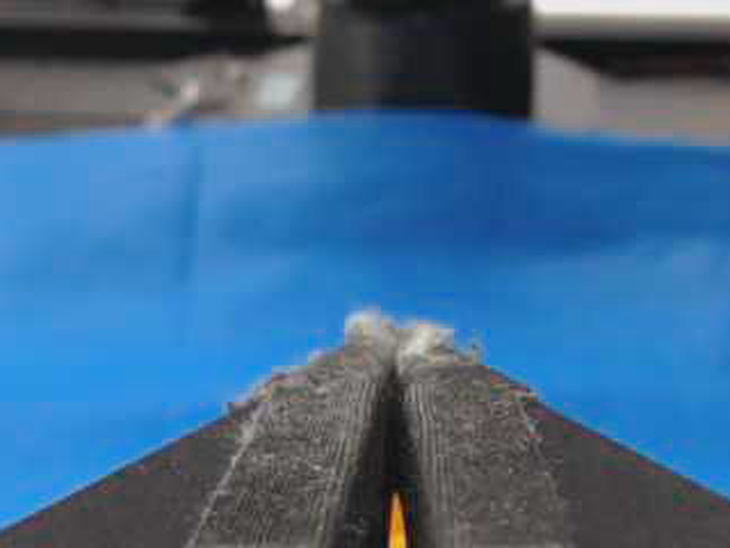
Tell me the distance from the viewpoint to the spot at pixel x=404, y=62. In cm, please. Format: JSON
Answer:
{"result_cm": 76.5}
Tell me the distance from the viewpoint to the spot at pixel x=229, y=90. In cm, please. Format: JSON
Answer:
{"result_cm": 92.2}
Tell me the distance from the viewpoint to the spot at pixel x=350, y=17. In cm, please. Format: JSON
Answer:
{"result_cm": 75.5}
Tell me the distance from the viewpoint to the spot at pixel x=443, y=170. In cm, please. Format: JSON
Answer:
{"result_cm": 76.6}
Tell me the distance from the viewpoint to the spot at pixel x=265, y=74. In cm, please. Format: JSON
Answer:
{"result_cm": 93.9}
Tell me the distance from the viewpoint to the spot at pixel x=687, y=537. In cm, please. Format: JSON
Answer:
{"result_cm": 9.2}
